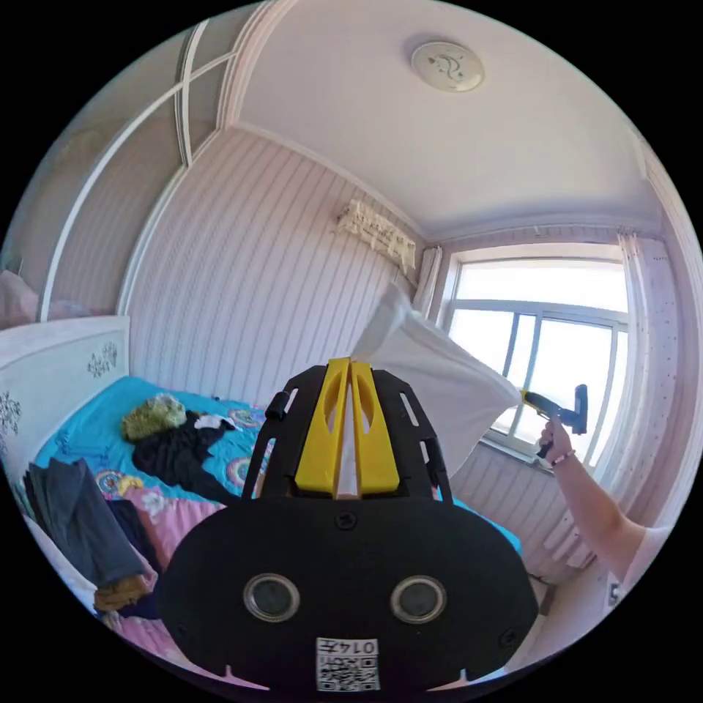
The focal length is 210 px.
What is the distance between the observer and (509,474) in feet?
5.034

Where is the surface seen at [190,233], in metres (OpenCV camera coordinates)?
(-1.684, -1.260, 1.472)

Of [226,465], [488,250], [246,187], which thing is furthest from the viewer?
[488,250]

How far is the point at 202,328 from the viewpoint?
1.787 m

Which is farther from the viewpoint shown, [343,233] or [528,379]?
[343,233]

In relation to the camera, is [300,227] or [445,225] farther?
[445,225]

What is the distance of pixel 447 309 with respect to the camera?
2.813 m

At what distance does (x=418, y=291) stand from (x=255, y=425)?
275.9cm

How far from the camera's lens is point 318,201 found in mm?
2041

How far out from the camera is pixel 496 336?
6.989ft

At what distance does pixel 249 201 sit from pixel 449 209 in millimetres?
2474

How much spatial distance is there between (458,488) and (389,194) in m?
3.780

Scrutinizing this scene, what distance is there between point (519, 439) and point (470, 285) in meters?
2.131

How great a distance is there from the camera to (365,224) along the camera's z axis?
7.323ft

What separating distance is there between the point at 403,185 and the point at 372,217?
24.35 inches

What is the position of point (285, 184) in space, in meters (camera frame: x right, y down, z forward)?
(-0.810, -1.989, 1.794)

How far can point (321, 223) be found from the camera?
214.0cm

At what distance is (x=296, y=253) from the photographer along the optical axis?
2101 millimetres

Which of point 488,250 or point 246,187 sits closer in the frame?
point 246,187

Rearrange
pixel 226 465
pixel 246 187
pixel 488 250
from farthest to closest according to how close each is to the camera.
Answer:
pixel 488 250
pixel 246 187
pixel 226 465

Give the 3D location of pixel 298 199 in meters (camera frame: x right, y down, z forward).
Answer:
(-0.663, -1.825, 1.927)

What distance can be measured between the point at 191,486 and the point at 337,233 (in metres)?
2.720

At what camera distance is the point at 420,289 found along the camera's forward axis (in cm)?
293.0
